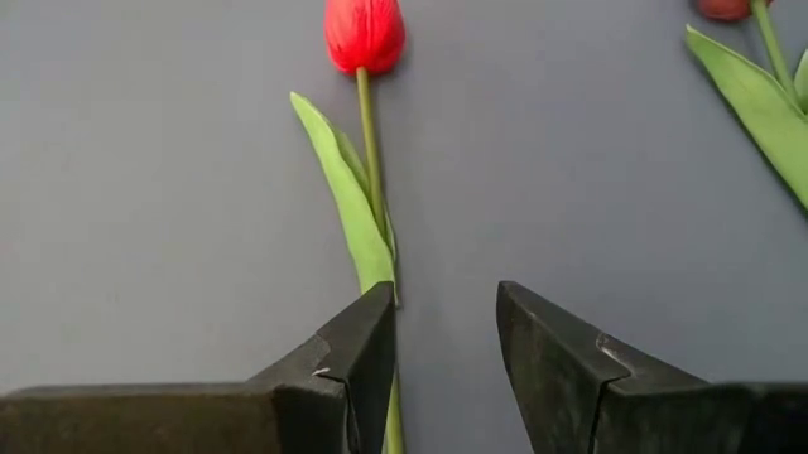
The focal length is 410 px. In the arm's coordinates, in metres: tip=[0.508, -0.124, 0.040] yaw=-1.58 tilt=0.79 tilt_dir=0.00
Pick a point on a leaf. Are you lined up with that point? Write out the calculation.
Leaf: pixel (773, 119)
Going straight down, the gripper lands at: (438, 332)
Gap right in the picture ≈ 0.131 m
Gap up in the picture ≈ 0.077 m
Picture right, in the arm's axes = (cos(yaw), sin(yaw)) = (cos(-1.58), sin(-1.58)) = (-0.009, -1.000)
Picture up, in the arm's axes = (-sin(yaw), cos(yaw)) = (1.000, -0.009)
Move = gap right × picture right + gap up × picture up = 0.131 × (-0.009, -1.000) + 0.077 × (1.000, -0.009) = (0.076, -0.132) m
Target = tip + move = (0.508, -0.124) + (0.076, -0.132) = (0.584, -0.256) m
Length of the move = √(0.076² + (-0.132)²) = 0.152 m
Lined up (within 0.02 m)? 0.152 ≥ 0.02, so no
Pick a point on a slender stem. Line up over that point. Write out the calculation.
Slender stem: pixel (371, 153)
Going straight down, the gripper lands at: (438, 332)
Gap right in the picture ≈ -0.025 m
Gap up in the picture ≈ 0.068 m
Picture right, in the arm's axes = (cos(yaw), sin(yaw)) = (cos(-1.58), sin(-1.58)) = (-0.009, -1.000)
Picture up, in the arm's axes = (-sin(yaw), cos(yaw)) = (1.000, -0.009)
Move = gap right × picture right + gap up × picture up = -0.025 × (-0.009, -1.000) + 0.068 × (1.000, -0.009) = (0.068, 0.024) m
Target = tip + move = (0.508, -0.124) + (0.068, 0.024) = (0.576, -0.100) m
Length of the move = √(0.068² + 0.024²) = 0.072 m
Lined up before moving (within 0.02 m)? 0.072 ≥ 0.02, so no
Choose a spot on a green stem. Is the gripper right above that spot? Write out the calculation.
Green stem: pixel (773, 38)
Going straight down, the gripper lands at: (438, 332)
Gap right in the picture ≈ 0.145 m
Gap up in the picture ≈ 0.118 m
Picture right, in the arm's axes = (cos(yaw), sin(yaw)) = (cos(-1.58), sin(-1.58)) = (-0.009, -1.000)
Picture up, in the arm's axes = (-sin(yaw), cos(yaw)) = (1.000, -0.009)
Move = gap right × picture right + gap up × picture up = 0.145 × (-0.009, -1.000) + 0.118 × (1.000, -0.009) = (0.117, -0.146) m
Target = tip + move = (0.508, -0.124) + (0.117, -0.146) = (0.625, -0.270) m
Length of the move = √(0.117² + (-0.146)²) = 0.187 m
Lined up (within 0.02 m)? 0.187 ≥ 0.02, so no
